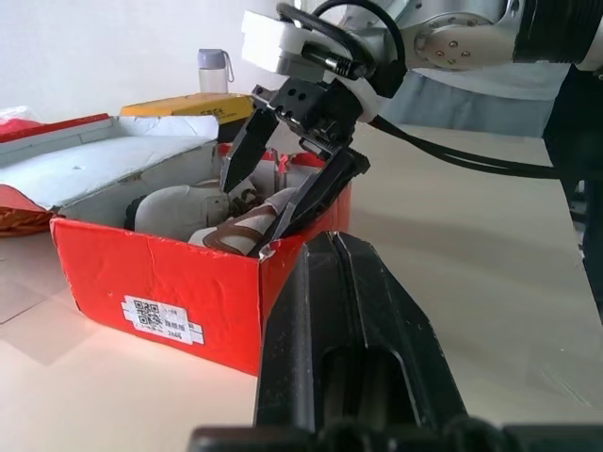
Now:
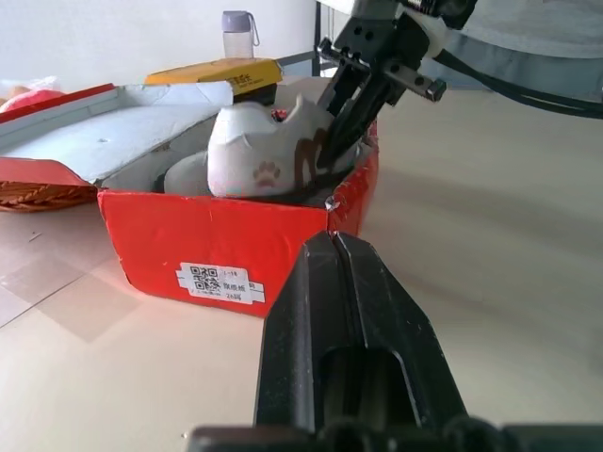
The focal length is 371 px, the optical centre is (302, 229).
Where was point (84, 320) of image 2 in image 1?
[37, 346]
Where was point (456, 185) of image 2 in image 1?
[405, 218]
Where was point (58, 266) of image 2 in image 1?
[17, 293]
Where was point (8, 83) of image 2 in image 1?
out of view
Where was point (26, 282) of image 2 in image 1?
out of view
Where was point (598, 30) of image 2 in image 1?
[541, 77]
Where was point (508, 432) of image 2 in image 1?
on the gripper
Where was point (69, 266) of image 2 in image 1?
[28, 294]
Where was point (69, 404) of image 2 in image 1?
out of view
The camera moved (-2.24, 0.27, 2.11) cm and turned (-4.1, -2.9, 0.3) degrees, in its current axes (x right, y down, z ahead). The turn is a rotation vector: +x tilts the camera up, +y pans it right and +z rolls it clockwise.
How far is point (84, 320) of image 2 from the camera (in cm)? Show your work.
Match in image 1: (37, 346)
Lens distortion: too large to triangulate
Estimated depth ≈ 21.4 cm
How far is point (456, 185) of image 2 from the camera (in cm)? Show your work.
Match in image 1: (405, 218)
Lens distortion: small
Corrected for the turn = (405, 218) rotated by (4.1, 2.9, -0.3) degrees = (426, 190)
Disparity in x = 426 - 456 = -30 px
Pixels from centre = 426 - 302 = 124 px
Depth = (focal length · move right - pixels from centre · move ahead) / disparity = (371 · (-2.24) - 124 · 2.11) / (-30) = (-831.04 - 261.64) / (-30) = -1092.68 / (-30) = 36.4 cm
